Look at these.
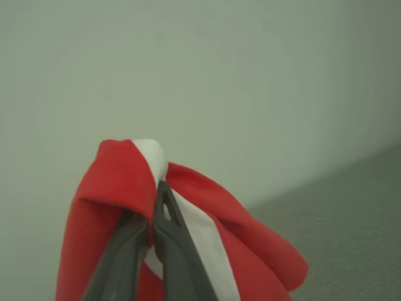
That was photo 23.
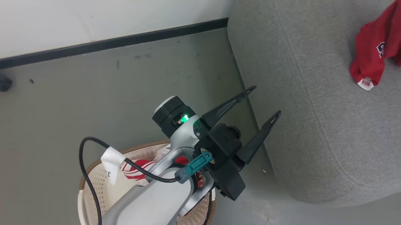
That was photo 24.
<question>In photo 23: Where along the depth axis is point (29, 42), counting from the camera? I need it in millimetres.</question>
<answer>Point (29, 42) has a depth from the camera of 275 mm.</answer>
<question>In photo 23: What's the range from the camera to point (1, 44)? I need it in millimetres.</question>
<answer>Point (1, 44) is at a depth of 261 mm.</answer>
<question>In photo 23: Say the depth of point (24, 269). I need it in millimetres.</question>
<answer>The distance from the camera to point (24, 269) comes out to 376 mm.</answer>
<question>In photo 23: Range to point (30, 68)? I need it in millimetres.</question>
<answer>The distance from the camera to point (30, 68) comes out to 285 mm.</answer>
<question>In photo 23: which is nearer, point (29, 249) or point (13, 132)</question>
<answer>Looking at point (29, 249) and point (13, 132), what sits nearer the lens is point (13, 132).</answer>
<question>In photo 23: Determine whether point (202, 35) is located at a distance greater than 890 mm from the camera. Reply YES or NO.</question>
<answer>NO</answer>
